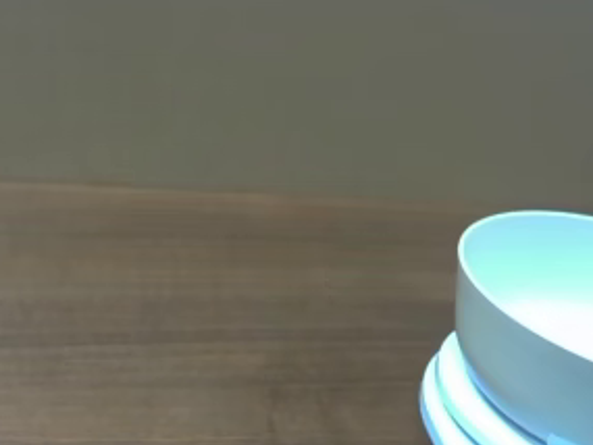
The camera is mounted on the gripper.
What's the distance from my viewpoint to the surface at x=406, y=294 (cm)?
About 50.0 centimetres
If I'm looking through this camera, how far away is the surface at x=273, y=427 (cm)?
About 35.5 centimetres
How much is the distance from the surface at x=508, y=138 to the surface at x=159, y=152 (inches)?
About 12.9 inches
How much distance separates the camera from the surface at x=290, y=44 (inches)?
About 22.9 inches
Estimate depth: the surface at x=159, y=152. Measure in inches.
About 23.8 inches
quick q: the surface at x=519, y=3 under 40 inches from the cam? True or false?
True
